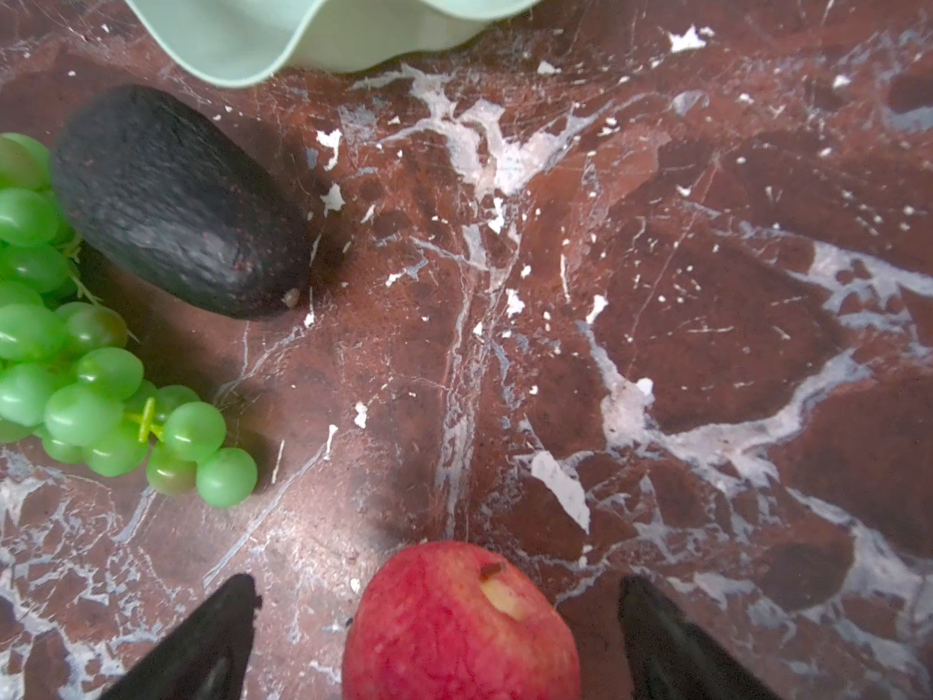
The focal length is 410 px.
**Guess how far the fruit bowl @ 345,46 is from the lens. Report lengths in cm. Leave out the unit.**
11.5

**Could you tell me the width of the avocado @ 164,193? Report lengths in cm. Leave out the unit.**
4.8

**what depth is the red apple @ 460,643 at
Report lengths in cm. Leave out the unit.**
8.7

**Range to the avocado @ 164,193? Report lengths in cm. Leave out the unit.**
11.4

